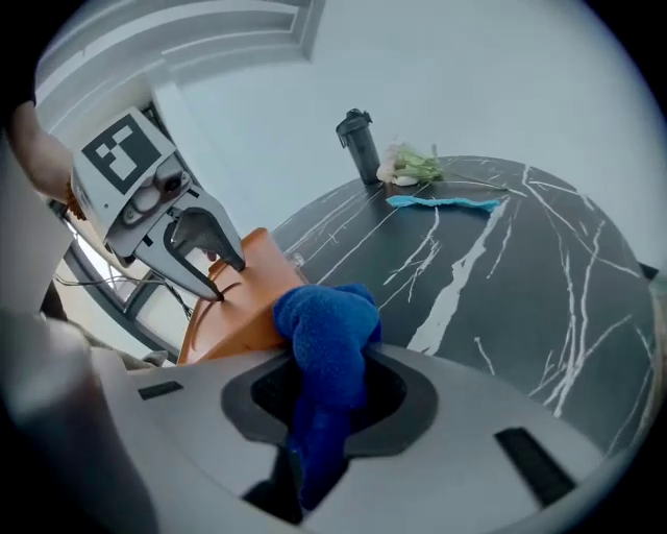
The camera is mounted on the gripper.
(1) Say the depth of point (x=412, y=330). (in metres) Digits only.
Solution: 0.112
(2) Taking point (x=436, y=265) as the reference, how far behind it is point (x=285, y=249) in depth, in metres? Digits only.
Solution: 0.210
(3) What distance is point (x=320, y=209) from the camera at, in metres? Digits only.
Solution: 0.473
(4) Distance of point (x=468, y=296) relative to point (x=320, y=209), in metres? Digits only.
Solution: 0.445
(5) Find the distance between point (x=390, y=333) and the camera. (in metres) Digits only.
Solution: 0.118
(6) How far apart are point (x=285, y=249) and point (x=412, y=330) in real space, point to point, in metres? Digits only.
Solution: 0.311
